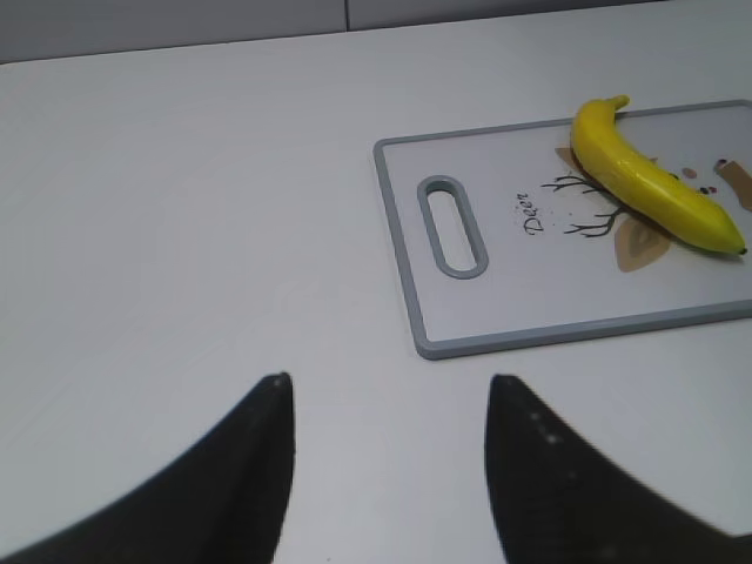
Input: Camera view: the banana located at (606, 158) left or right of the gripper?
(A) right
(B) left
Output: A
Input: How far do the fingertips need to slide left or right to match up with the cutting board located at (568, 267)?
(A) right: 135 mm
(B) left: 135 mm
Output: A
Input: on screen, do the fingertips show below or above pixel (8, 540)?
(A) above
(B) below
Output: A
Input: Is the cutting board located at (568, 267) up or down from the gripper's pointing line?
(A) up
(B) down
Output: B
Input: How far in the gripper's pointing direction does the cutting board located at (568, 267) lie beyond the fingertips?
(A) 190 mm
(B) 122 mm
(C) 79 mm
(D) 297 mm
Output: D
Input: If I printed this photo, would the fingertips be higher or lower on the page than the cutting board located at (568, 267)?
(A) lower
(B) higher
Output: A
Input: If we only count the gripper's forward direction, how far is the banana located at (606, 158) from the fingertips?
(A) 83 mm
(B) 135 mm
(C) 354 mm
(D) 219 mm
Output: C
